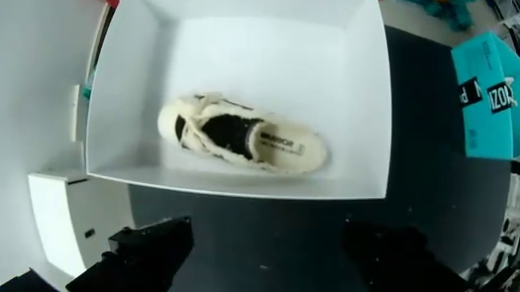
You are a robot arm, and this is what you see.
- the shoe width across (meters): 0.078
- farther of the shoe and the white box at (283, 40): white box
